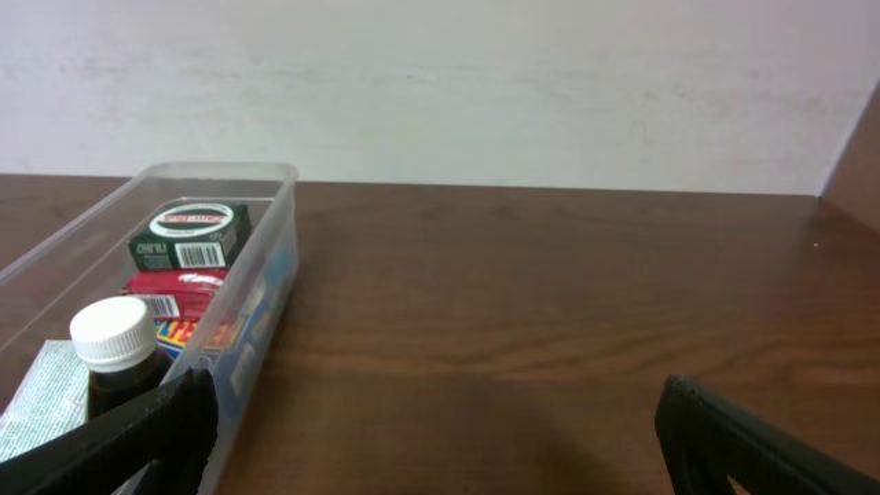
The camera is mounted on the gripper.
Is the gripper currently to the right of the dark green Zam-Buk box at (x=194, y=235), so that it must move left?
Yes.
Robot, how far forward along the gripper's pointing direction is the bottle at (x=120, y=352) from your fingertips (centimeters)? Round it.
Something like 8cm.
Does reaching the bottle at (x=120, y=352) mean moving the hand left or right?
Looks like left.
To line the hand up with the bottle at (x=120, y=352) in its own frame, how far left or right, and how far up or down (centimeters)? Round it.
The in-plane displacement from the gripper axis to the bottle at (x=120, y=352) amounts to 13cm to the left and 5cm down.
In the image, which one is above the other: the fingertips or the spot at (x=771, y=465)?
The fingertips appear above the spot at (x=771, y=465) in the image.
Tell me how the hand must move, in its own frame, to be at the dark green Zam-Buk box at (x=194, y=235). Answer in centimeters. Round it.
In the end effector's own frame, reaching the dark green Zam-Buk box at (x=194, y=235) takes a move of 17cm to the left, 5cm down and 21cm forward.
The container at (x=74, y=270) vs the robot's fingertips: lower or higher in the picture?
The container at (x=74, y=270) is higher in the picture.
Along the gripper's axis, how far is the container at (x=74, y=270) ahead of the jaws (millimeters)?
It's 183mm.
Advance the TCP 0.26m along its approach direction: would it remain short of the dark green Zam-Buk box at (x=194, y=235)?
No.
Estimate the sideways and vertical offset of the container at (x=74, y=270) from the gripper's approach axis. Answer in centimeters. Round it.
The alignment correction needed for the container at (x=74, y=270) in the gripper's own frame is 24cm to the left and 6cm down.
